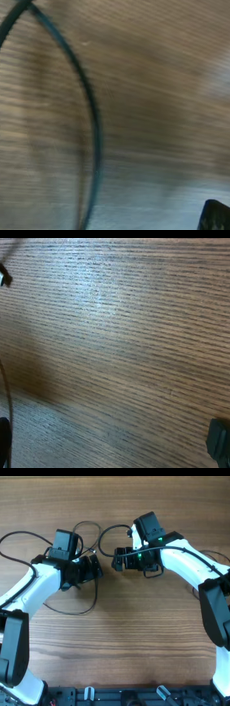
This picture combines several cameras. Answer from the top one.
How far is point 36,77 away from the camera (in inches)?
4.51

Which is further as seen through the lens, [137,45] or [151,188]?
[151,188]

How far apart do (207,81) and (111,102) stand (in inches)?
2.48

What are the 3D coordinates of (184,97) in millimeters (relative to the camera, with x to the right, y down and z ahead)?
(39, -10, 157)

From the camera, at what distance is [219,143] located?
0.586ft

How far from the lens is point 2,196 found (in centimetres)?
11.8

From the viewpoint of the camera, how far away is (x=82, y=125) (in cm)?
13.0

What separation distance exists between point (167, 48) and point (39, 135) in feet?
0.265

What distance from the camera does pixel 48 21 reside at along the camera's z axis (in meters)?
0.112

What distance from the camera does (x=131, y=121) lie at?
14.3 cm

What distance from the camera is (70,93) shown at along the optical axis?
124 mm

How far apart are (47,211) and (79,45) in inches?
3.31

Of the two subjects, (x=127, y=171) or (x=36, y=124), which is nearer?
(x=36, y=124)

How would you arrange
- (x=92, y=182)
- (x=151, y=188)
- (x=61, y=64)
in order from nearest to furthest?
1. (x=61, y=64)
2. (x=92, y=182)
3. (x=151, y=188)

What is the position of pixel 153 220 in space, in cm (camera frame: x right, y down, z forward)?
(2.3, 6.5, 16.6)

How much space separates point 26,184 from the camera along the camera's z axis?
122 millimetres

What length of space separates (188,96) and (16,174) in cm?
10.3

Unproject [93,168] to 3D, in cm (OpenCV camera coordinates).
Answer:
(-1.2, 2.8, 13.8)

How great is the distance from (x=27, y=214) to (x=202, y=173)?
111 millimetres

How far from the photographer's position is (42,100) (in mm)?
118

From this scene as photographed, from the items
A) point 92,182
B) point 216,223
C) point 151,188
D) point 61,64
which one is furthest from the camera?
point 151,188

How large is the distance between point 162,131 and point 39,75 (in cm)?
7.7

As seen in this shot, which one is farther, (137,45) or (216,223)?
(137,45)
